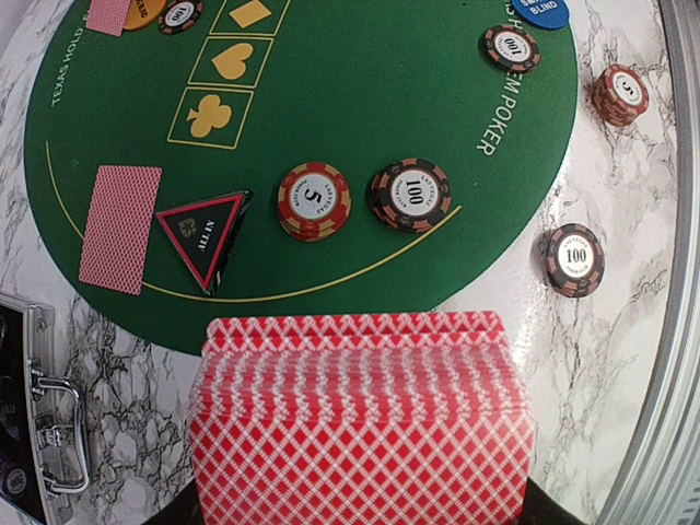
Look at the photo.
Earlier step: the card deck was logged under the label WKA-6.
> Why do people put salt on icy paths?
Salt lowers the freezing point of water, which helps the ice melt.
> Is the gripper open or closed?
Closed around the cards
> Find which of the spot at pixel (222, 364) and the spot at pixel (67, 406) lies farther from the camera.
the spot at pixel (67, 406)
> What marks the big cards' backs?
They have a red and white crisscross diamond pattern.
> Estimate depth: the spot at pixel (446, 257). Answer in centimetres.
20.9 cm
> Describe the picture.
A poker setup on a marble-patterned surface shows a green Texas Hold'em mat with chips, face-down cards and an all-in marker, with a deck of cards up close in front.
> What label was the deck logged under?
WKA-6
